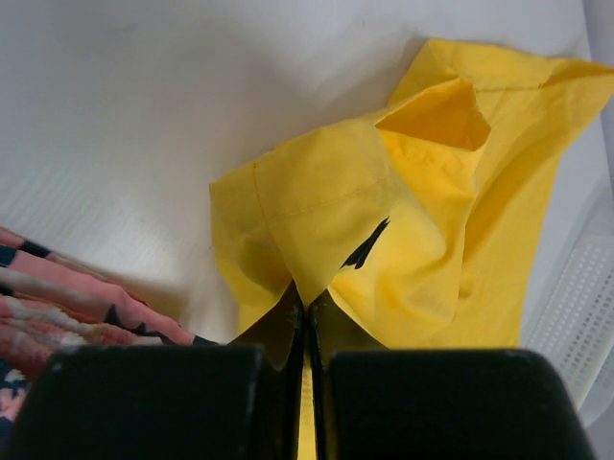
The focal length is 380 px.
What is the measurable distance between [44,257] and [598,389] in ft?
2.952

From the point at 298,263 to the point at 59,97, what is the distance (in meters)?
0.143

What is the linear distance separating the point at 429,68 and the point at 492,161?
14.2cm

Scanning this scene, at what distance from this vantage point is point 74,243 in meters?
0.200

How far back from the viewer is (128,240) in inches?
8.44

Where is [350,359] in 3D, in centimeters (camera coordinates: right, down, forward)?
(0.4, 1.3, 3.7)

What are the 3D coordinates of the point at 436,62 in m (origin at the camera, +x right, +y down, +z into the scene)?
(0.094, -0.122, 0.285)

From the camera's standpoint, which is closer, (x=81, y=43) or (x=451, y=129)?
(x=81, y=43)

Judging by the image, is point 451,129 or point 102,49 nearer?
point 102,49

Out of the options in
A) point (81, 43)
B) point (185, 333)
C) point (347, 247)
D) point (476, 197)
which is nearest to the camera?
point (347, 247)

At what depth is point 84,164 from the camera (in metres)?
0.191

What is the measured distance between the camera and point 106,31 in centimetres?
17.9

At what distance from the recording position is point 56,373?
36 millimetres

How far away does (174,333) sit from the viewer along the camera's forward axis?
22.1 cm

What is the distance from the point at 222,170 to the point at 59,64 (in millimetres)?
92

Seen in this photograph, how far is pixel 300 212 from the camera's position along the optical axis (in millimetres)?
132

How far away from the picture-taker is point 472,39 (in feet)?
1.032

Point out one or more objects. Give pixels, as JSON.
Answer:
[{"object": "small dark logo", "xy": [364, 246]}]
